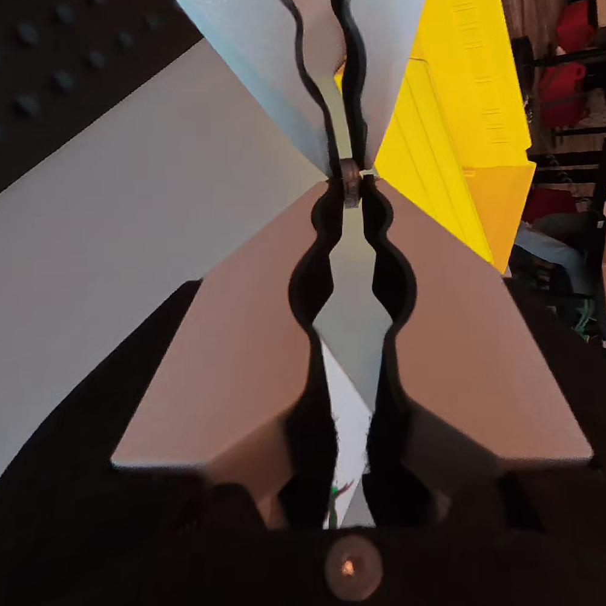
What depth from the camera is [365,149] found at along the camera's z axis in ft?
0.439

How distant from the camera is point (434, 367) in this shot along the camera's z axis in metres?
0.078

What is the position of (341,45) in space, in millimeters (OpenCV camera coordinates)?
(39, -245, 427)

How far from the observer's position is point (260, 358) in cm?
8.3

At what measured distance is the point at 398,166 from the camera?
47.0cm

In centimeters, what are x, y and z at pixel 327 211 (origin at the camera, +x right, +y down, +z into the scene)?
(0.7, -2.3, 11.9)

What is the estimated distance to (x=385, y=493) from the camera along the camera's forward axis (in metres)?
0.544

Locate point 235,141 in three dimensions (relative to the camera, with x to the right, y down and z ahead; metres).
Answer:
(-0.045, -0.120, 0.349)

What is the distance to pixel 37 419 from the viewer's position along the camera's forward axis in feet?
0.915

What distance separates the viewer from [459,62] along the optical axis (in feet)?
1.770

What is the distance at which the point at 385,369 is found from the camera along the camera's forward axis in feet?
0.258

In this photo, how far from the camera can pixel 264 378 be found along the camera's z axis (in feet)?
0.261
